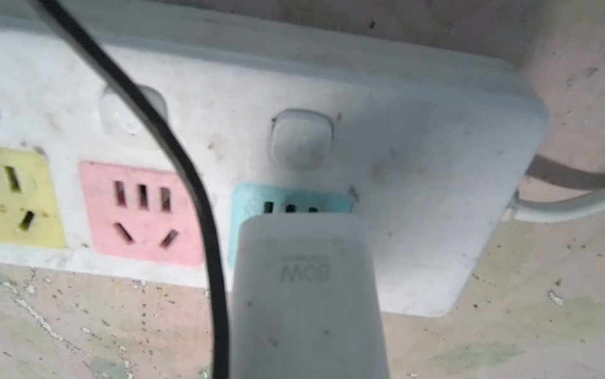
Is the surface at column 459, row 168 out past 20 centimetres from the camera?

nope

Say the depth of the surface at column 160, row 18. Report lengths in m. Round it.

~0.11 metres

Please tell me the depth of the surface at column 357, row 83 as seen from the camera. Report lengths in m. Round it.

~0.10 metres

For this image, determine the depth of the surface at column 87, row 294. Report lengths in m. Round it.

~0.19 metres

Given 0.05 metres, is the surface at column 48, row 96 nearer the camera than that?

nope

